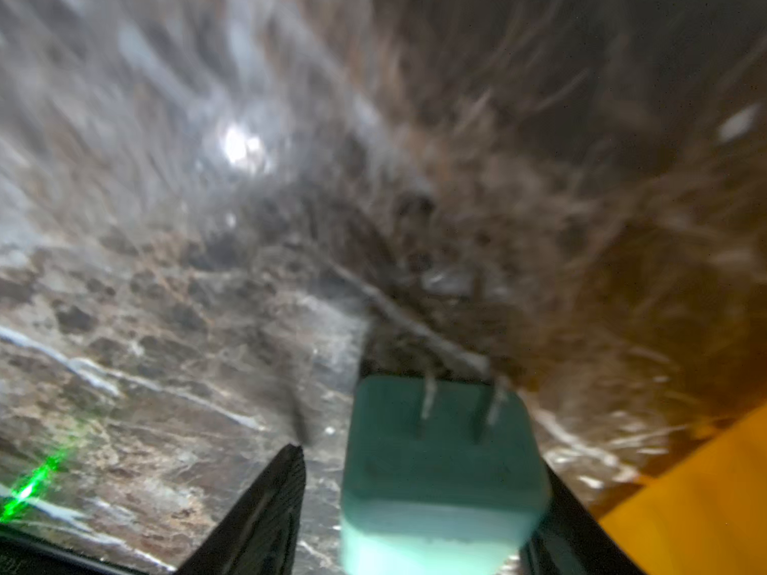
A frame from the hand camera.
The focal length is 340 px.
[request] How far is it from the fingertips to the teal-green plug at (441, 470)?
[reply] Around 3.1 centimetres.
